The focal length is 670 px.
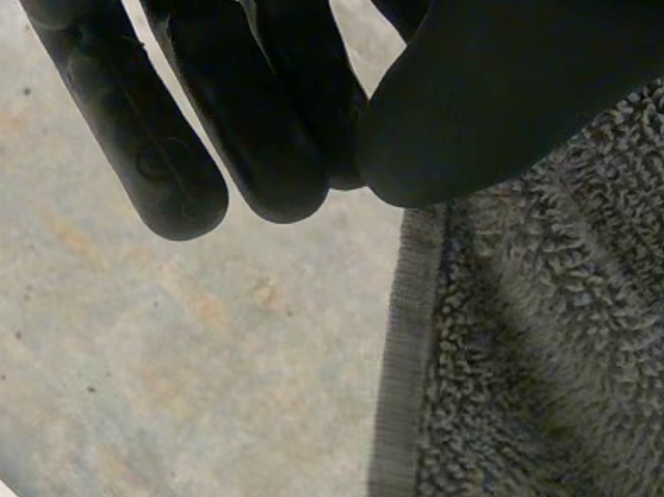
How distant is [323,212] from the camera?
0.72 metres

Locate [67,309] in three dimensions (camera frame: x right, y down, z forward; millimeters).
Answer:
(-274, 63, 703)

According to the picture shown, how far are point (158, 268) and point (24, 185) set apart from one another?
16.4 centimetres

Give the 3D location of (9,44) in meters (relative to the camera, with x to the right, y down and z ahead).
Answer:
(-0.342, -0.216, 0.710)

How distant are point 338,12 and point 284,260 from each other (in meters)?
0.28

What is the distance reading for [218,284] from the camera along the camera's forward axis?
71.1cm

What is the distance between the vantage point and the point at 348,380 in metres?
0.71

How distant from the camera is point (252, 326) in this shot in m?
0.71

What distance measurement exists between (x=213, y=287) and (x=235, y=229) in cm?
6.5

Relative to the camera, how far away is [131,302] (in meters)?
0.71

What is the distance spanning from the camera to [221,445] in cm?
70.4

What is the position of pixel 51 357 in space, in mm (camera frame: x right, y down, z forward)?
(-289, 112, 701)

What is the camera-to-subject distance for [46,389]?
2.295 ft

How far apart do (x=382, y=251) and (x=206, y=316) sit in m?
0.20

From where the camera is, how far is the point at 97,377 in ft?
2.30

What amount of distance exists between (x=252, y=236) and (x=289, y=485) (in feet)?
0.87

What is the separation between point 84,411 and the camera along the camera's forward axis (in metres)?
0.70

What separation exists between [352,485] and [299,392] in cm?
11.4
